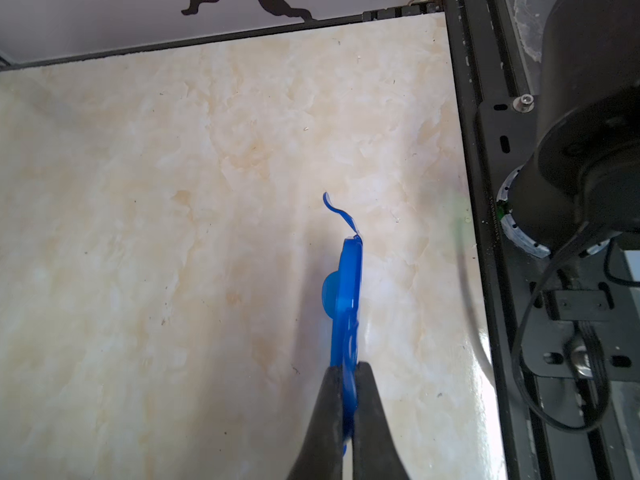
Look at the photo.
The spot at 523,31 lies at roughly 24.2 centimetres from the camera.
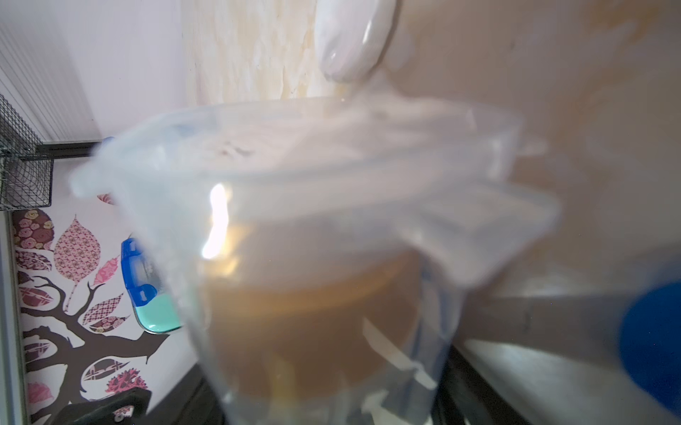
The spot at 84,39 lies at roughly 49.5 centimetres from the camera.
